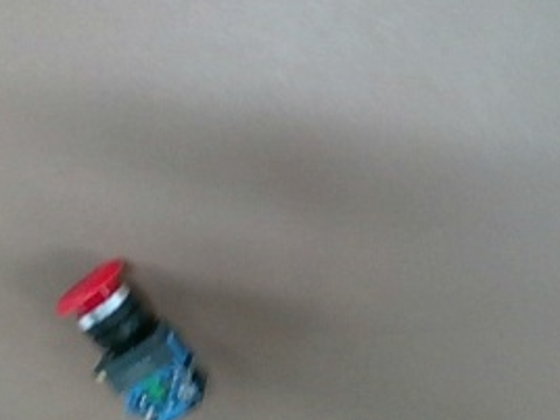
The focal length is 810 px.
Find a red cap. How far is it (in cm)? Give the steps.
Position in the image: (101, 283)
Endpoints: (60, 315), (127, 265)
Apparent size = √((127 - 60)² + (315 - 265)²) = 84 px
Actual size ≈ 4.0 cm
Distance from the camera = focal length × actual size / apparent size = 810 × 4.0 / 84 = 38.6 cm
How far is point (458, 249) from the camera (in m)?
0.376
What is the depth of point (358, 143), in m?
0.379
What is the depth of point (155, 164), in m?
0.396
